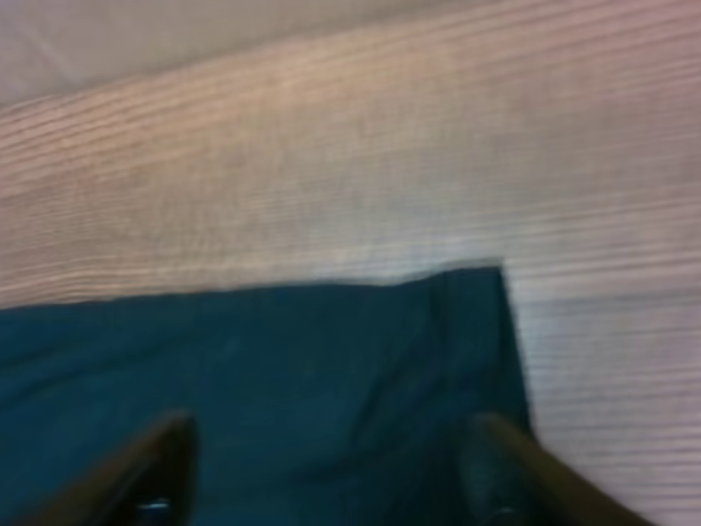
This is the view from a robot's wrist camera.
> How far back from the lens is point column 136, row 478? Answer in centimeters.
approximately 6.6 centimeters
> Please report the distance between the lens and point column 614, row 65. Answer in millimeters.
approximately 226 millimeters
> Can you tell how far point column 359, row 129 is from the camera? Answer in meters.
approximately 0.242 meters
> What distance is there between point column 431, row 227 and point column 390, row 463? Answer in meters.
approximately 0.101 meters
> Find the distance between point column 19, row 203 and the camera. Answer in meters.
approximately 0.273 meters
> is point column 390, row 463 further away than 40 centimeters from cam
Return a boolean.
false
